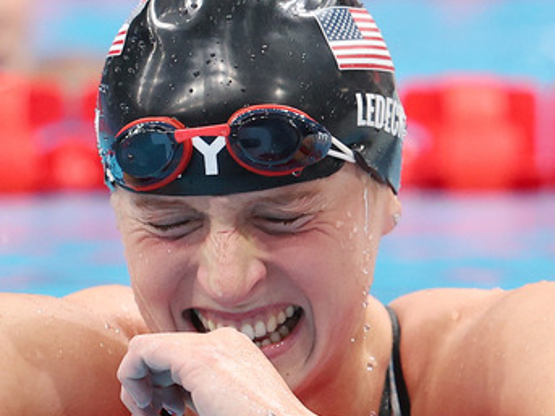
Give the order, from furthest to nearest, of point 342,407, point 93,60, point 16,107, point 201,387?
point 93,60, point 16,107, point 342,407, point 201,387

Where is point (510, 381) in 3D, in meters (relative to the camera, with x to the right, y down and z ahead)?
(0.50, 0.37, 3.46)

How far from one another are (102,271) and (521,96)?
5.09m

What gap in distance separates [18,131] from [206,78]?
7943 millimetres

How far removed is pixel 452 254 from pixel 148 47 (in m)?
4.83

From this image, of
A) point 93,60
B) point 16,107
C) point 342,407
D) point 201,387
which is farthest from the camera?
point 93,60

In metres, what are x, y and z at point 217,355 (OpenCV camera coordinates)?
(-0.12, 0.28, 3.07)

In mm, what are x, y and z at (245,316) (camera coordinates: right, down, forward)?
(-67, 224, 3310)

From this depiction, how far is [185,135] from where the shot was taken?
3249 mm

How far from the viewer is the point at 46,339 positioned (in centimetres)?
368

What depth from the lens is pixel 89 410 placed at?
375 centimetres

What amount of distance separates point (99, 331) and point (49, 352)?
19 cm

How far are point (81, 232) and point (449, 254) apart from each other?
2181mm

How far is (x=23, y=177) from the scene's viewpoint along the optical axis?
11014 mm

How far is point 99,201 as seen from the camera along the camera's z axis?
10.7 meters

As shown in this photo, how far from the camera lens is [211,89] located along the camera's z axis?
332cm

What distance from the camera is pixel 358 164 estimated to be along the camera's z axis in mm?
3493

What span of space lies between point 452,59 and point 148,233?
13506 millimetres

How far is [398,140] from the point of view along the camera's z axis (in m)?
3.67

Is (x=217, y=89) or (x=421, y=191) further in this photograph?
(x=421, y=191)

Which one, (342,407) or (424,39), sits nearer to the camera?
(342,407)

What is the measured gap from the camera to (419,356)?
3.92 m

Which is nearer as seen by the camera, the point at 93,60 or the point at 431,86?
the point at 431,86
